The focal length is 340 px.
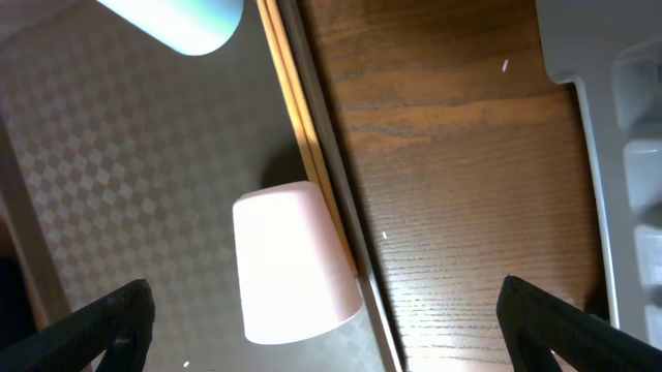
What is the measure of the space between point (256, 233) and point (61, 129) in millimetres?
220

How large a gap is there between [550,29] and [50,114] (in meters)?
0.38

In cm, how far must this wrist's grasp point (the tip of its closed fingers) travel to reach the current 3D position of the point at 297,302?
9.8

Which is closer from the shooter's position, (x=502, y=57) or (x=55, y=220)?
(x=502, y=57)

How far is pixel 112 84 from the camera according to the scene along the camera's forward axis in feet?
0.89

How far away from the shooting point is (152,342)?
0.29 meters

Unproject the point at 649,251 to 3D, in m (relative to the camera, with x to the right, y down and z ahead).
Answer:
(0.153, 0.032, 0.158)

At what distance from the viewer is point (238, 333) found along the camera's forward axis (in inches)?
10.88

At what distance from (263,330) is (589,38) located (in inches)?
9.11

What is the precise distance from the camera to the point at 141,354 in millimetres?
87

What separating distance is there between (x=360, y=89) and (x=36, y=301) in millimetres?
350

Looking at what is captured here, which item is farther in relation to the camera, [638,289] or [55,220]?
[55,220]

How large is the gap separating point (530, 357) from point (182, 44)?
10.13 inches

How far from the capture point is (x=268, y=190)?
0.659ft

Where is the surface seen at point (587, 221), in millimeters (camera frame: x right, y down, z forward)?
(169, 24, 216)

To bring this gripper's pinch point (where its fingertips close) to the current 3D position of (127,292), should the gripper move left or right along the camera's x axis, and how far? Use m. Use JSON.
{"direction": "left", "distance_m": 0.051}

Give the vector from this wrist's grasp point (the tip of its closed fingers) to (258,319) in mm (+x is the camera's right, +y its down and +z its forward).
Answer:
(-40, 44, 99)

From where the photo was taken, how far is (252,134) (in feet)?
0.83

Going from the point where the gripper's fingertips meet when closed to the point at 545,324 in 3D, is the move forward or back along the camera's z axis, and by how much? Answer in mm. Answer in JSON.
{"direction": "back", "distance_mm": 22}

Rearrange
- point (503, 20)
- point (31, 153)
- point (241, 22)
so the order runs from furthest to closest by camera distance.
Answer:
point (31, 153), point (241, 22), point (503, 20)

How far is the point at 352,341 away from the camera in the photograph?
256mm

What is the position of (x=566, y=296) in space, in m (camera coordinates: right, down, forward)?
(0.161, 0.075, 0.224)

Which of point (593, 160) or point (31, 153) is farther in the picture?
point (31, 153)

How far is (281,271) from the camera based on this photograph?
19.1cm

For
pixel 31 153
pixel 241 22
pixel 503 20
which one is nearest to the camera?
pixel 503 20

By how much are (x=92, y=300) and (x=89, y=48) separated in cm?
22.0

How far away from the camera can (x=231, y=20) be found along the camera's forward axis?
0.24 meters
